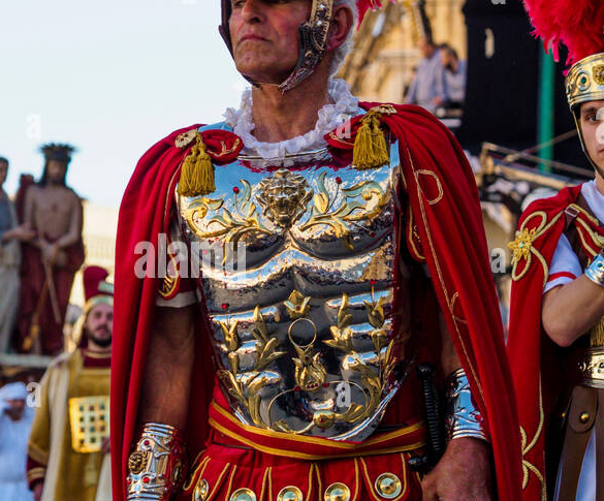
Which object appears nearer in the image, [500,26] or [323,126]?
[323,126]

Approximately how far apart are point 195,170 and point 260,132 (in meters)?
0.20

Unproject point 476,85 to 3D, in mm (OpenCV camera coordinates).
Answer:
(2012, -1907, 23340)

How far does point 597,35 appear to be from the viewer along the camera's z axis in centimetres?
620

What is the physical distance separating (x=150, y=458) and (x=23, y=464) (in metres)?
15.6

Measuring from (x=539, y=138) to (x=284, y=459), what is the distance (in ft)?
61.8

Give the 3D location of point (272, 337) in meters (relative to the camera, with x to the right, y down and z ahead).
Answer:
(-0.07, 0.19, 4.39)

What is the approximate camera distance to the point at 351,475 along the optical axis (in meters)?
4.34

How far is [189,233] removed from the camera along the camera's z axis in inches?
178

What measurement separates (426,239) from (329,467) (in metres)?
0.54

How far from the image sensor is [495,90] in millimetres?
23350

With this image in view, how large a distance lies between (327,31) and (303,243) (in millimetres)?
507

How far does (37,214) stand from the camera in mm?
22577

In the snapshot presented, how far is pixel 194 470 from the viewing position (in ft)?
15.0

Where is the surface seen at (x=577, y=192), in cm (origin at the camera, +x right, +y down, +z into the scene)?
(83, -17, 607)

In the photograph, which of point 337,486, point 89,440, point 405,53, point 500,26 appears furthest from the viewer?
point 405,53

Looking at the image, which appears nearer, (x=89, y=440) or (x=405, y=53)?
(x=89, y=440)

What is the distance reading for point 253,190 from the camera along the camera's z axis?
4.44 meters

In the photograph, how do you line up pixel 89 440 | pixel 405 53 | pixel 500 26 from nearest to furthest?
pixel 89 440 → pixel 500 26 → pixel 405 53

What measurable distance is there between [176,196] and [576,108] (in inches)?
78.4

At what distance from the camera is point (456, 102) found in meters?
26.1

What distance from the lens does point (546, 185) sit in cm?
2061

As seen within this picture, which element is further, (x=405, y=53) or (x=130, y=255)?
(x=405, y=53)
